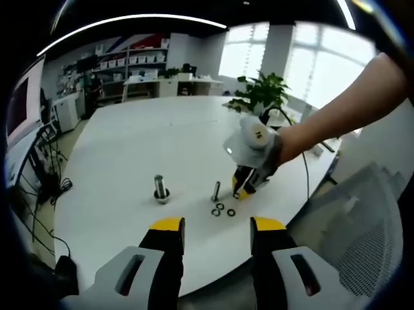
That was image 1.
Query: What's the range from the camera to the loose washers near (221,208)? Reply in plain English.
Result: The loose washers near (221,208) sits about 29.6 cm away.
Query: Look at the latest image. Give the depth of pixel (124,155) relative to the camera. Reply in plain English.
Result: Around 38.3 cm.
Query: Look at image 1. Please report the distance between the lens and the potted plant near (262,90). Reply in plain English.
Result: I'd estimate 84.8 cm.
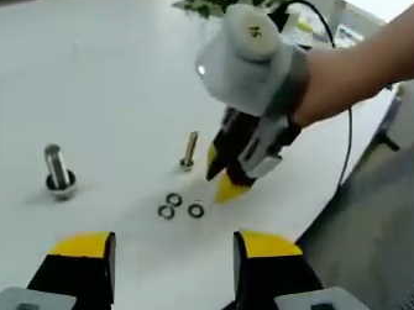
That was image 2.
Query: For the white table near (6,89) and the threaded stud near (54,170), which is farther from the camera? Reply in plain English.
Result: the white table
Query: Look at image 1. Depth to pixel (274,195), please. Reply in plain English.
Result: I'd say 34.8 cm.
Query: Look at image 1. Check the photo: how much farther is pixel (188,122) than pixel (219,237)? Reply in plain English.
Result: It's 41.9 cm deeper.
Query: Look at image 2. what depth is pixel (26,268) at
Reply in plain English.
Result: The depth is 19.9 cm.
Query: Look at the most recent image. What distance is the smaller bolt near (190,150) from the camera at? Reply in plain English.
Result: Roughly 32.5 cm.
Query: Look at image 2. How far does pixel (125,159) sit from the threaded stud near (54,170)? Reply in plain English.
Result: Roughly 10.7 cm.
